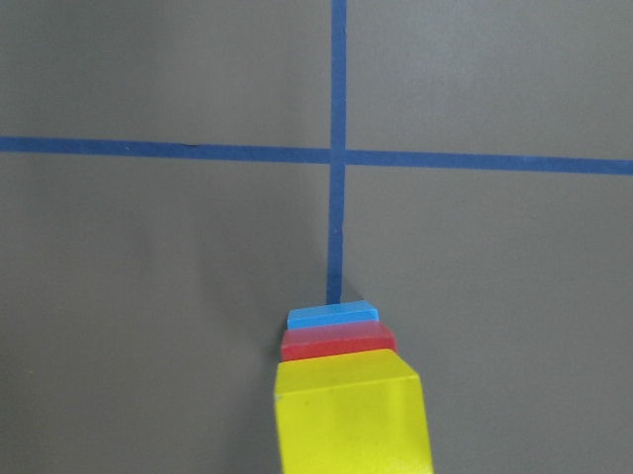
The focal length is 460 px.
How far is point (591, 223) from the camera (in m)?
0.30
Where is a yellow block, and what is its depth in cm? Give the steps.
Position in the image: (350, 409)
Opposite edges: (278, 425), (423, 409)
Apparent size = √((423 − 278)² + (425 − 409)²) = 146 px
Real size ≈ 5.4 cm
Depth = focal length × real size / apparent size = 460 × 5.4 / 146 = 17.0 cm
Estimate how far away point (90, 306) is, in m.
0.29
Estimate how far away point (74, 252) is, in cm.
29.5
